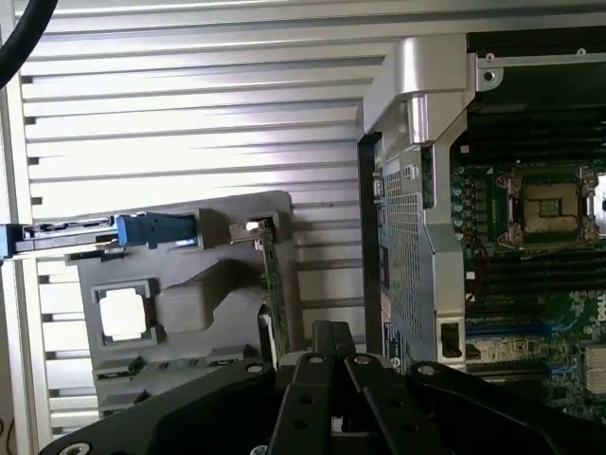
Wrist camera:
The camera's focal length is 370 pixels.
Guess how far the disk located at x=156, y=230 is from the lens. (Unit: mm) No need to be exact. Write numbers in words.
two hundred forty-seven millimetres

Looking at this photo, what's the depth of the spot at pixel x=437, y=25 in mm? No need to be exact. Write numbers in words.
three hundred fifty-nine millimetres

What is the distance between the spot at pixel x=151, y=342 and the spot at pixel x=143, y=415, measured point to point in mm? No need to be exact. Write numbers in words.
three hundred eight millimetres

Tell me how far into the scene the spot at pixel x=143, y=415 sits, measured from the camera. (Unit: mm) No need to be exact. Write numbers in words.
eighty-two millimetres

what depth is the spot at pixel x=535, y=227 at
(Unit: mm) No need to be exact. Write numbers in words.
three hundred fifty-four millimetres

